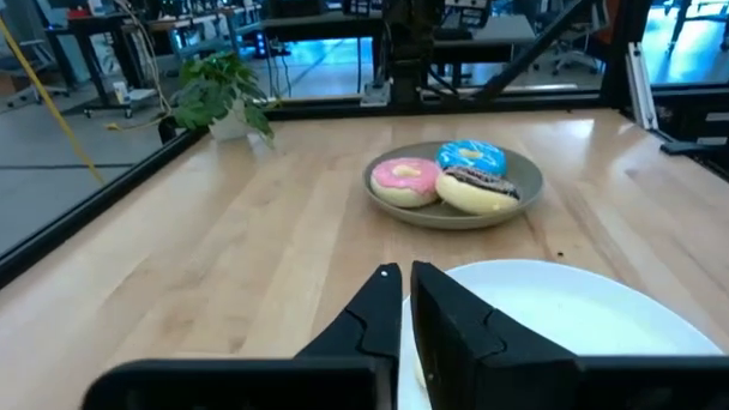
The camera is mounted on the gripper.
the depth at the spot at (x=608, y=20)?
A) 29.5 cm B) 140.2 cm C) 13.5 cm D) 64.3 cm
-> D
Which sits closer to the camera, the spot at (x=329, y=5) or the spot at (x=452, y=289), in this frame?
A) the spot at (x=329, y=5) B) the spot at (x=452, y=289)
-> B
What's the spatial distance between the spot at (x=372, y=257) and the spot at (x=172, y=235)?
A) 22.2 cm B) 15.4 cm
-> A
